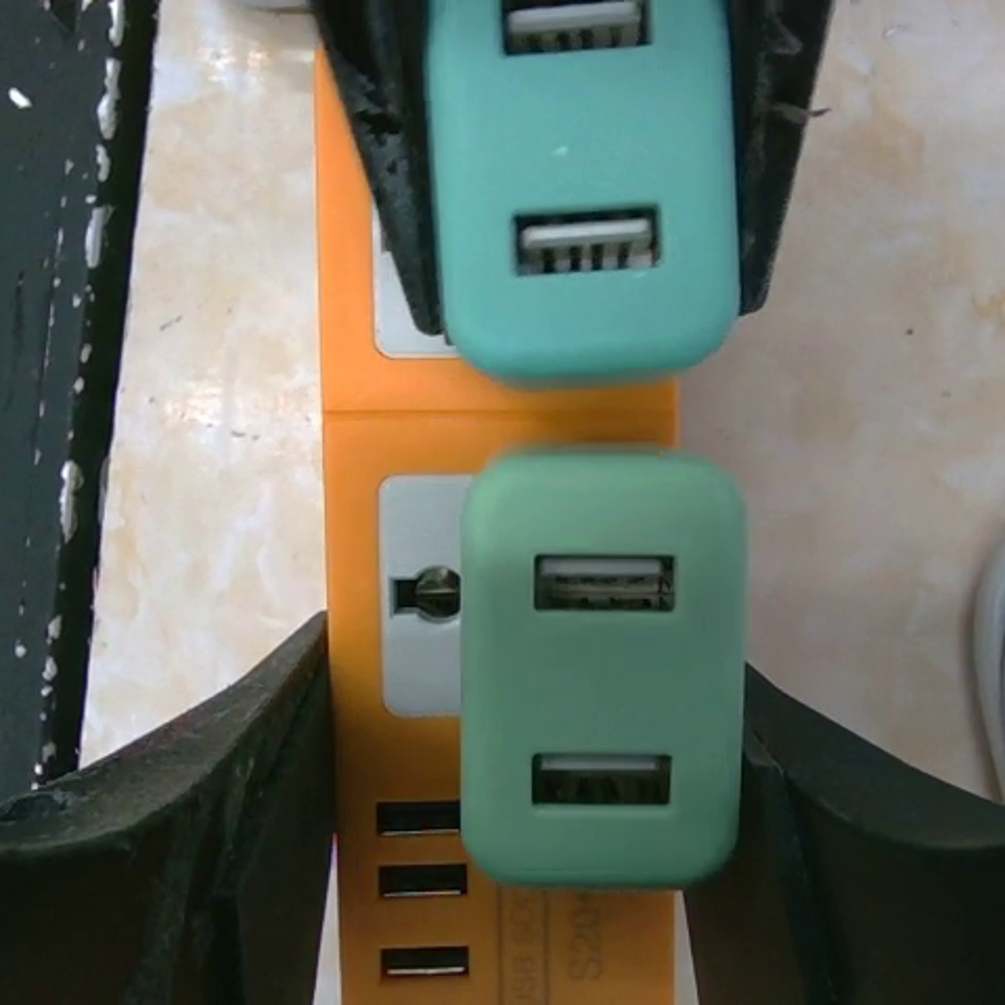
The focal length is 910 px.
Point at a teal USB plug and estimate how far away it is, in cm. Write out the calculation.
Location: (581, 88)
Edges: (433, 196), (735, 183)
Size in pixels = √((735 - 433)² + (196 - 183)²) = 302 px
True size ≈ 2.5 cm
Depth = focal length × true size / size in pixels = 910 × 2.5 / 302 = 7.5 cm
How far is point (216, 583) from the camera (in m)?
0.214
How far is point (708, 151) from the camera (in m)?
0.074
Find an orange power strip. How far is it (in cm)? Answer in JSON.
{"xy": [562, 947], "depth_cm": 12.5}
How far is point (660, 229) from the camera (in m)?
0.075
